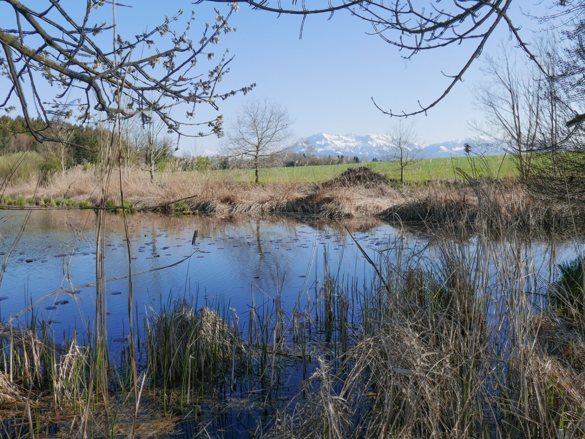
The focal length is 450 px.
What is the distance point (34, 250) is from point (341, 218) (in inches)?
308

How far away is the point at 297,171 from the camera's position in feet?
79.6

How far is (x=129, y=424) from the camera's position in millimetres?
2695

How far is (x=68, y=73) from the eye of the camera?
2.75m

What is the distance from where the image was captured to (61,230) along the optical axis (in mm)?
10625

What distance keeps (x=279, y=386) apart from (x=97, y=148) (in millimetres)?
2120

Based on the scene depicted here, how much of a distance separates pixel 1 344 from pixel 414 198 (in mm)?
9810

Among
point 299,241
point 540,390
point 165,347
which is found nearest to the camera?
point 540,390

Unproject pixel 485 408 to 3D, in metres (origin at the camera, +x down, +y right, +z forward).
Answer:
(1.08, 1.10, 2.57)

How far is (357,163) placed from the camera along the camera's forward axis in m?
31.4

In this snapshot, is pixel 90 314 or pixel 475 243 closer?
pixel 475 243

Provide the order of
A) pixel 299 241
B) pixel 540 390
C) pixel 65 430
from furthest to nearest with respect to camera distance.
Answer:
pixel 299 241 → pixel 65 430 → pixel 540 390

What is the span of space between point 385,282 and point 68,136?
2.16 meters

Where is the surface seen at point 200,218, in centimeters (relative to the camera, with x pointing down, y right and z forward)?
(-2, -275, 1364)

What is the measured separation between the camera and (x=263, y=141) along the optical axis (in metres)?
20.1

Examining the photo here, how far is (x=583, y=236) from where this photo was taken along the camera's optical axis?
19.5 ft

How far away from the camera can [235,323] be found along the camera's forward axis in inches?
154

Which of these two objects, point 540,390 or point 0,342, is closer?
point 540,390

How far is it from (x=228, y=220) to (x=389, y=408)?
1137cm

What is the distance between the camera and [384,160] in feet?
70.3

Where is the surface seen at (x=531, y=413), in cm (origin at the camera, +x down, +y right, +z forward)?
(95, 117, 220)

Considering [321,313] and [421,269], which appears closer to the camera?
[421,269]

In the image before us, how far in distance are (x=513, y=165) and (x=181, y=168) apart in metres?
12.6
